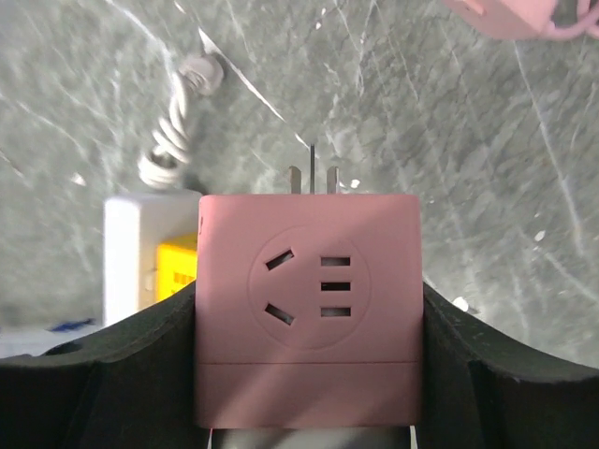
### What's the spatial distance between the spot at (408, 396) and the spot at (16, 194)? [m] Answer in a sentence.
The spot at (408, 396) and the spot at (16, 194) sit about 0.446 meters from each other.

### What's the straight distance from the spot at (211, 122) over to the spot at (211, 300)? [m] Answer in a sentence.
A straight line from the spot at (211, 122) to the spot at (211, 300) would be 0.265 meters long.

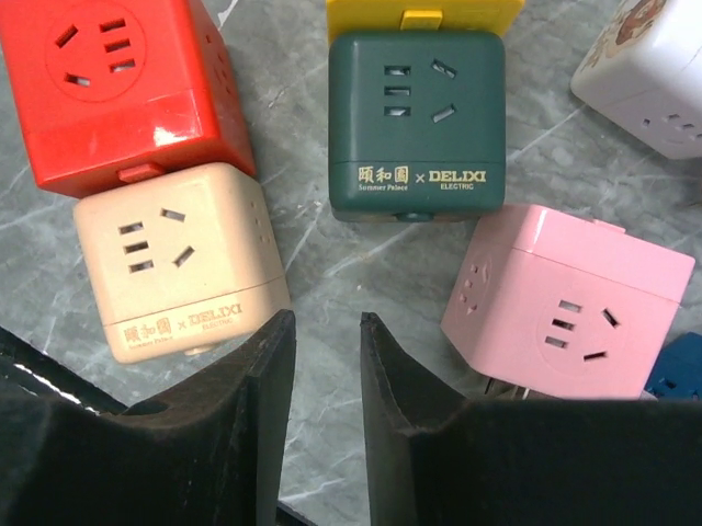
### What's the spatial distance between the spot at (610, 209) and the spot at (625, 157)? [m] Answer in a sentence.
The spot at (610, 209) and the spot at (625, 157) sit about 0.024 meters from each other.

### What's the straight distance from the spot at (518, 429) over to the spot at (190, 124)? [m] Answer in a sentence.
A straight line from the spot at (518, 429) to the spot at (190, 124) would be 0.134 meters long.

